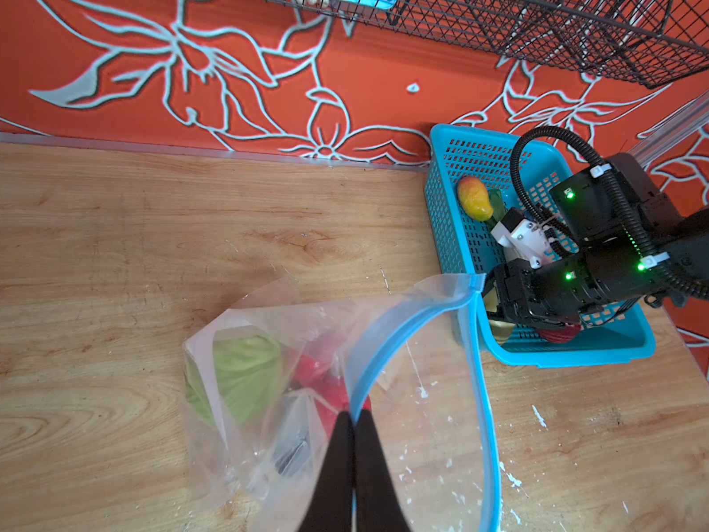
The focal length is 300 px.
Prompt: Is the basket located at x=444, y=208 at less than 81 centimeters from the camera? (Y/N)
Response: Y.

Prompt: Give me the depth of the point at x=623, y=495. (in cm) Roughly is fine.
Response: About 41 centimeters.

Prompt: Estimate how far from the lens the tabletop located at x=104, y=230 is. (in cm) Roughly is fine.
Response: About 38 centimeters.

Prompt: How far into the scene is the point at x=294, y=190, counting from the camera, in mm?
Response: About 484 millimeters.

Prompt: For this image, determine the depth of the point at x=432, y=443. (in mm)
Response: About 377 millimeters.

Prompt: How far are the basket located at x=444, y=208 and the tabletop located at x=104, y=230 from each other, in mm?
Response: About 469 millimeters.

